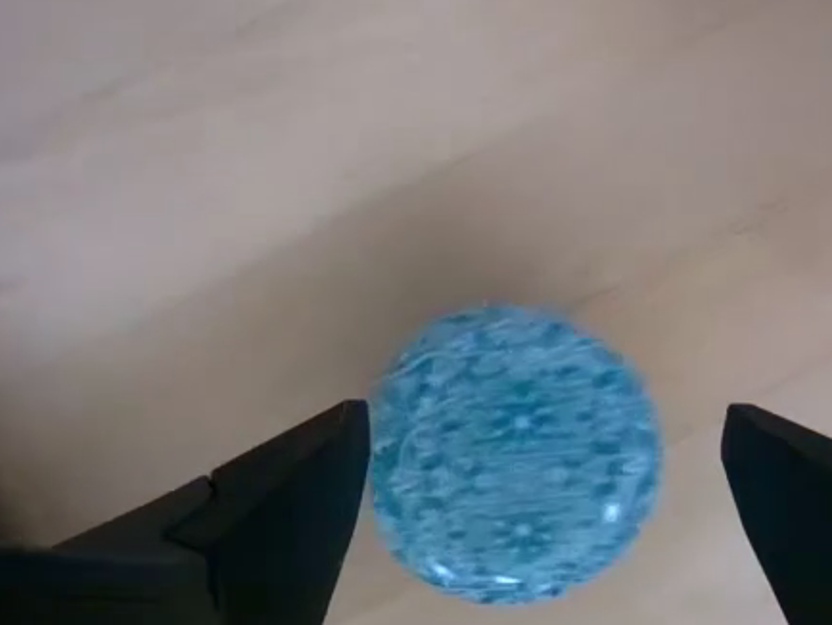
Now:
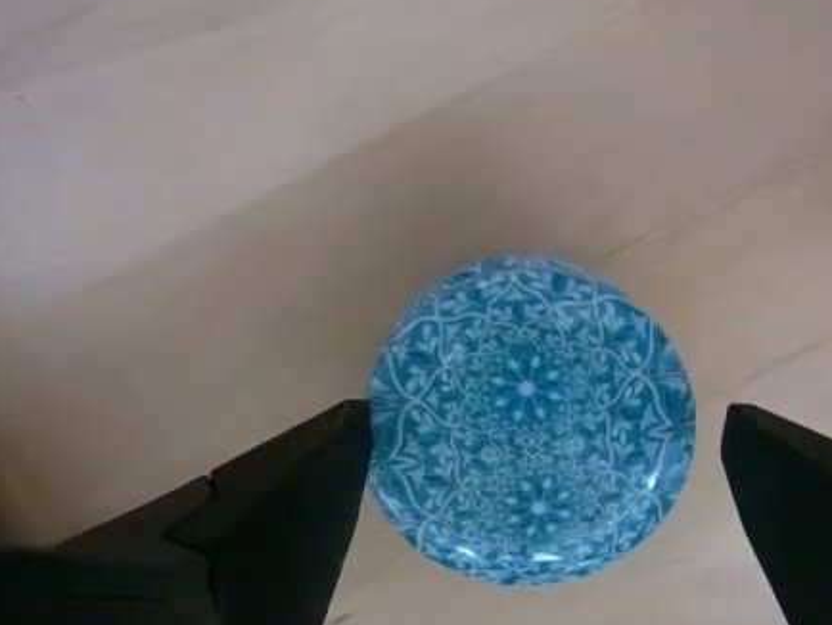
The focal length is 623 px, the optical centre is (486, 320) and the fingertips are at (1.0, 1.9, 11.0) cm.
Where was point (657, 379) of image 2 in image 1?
[633, 419]
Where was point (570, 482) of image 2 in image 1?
[552, 508]
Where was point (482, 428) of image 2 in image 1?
[478, 455]
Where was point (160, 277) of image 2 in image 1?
[177, 322]
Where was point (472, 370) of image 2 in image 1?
[474, 403]
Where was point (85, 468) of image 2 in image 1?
[103, 501]
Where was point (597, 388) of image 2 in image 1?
[581, 424]
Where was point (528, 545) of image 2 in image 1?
[510, 565]
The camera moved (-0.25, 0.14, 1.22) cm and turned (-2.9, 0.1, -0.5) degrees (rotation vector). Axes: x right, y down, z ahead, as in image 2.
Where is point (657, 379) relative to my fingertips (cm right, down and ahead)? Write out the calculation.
Match in image 1: (633, 419)
Lens distortion: small
Corrected for the turn = (633, 419) rotated by (2.9, -0.1, 0.5) degrees = (630, 388)
Shift in x = 630 - 657 = -27 px
Pixels from centre = 630 - 486 = 144 px
Depth = (focal length * move right - pixels from centre * move ahead) / shift = (623 * (-0.25) - 144 * 1.22) / (-27) = (-155.75 - 175.68) / (-27) = -331.43 / (-27) = 12.3 cm
Right of the camera = (x - centre x) * depth / focal length = (657 - 486) * 12.3 / 623 = 3.4 cm
Down from the camera = (y - centre y) * depth / focal length = (379 - 320) * 12.3 / 623 = 1.2 cm
From the fingertips = (right, down, depth) - fingertips = (3.4, 1.2, 12.3) - (1.0, 1.9, 11.0) = (2.4, -0.7, 1.3) cm
If I closed now, would that point be between the fingertips? no
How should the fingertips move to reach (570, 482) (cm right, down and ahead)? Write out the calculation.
Match in image 1: (552, 508)
Lens distortion: small
Corrected for the turn = (552, 508) rotated by (2.9, -0.1, 0.5) degrees = (549, 475)
Shift in x = 549 - 570 = -21 px
Pixels from centre = 549 - 486 = 63 px
Depth = (focal length * move right - pixels from centre * move ahead) / shift = (623 * (-0.25) - 63 * 1.22) / (-21) = (-155.75 - 76.86) / (-21) = -232.61 / (-21) = 11.1 cm
Right of the camera = (x - centre x) * depth / focal length = (570 - 486) * 11.1 / 623 = 1.5 cm
Down from the camera = (y - centre y) * depth / focal length = (482 - 320) * 11.1 / 623 = 2.9 cm
From the fingertips = (right, down, depth) - fingertips = (1.5, 2.9, 11.1) - (1.0, 1.9, 11.0) = (0.5, 1.0, 0.1) cm
If I closed now, would that point be between the fingertips? yes
